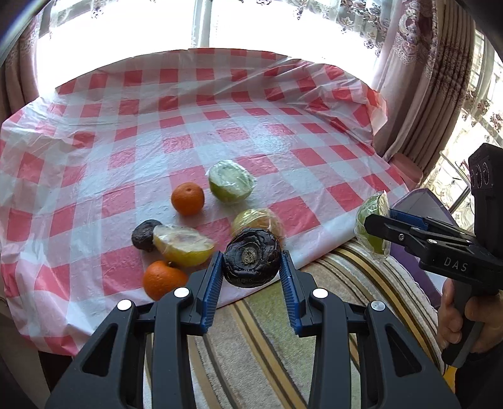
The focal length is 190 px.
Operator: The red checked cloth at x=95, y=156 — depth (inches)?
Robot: 11.3 inches
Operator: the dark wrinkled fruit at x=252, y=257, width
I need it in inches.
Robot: 1.3 inches
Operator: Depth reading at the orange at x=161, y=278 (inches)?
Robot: 5.5 inches
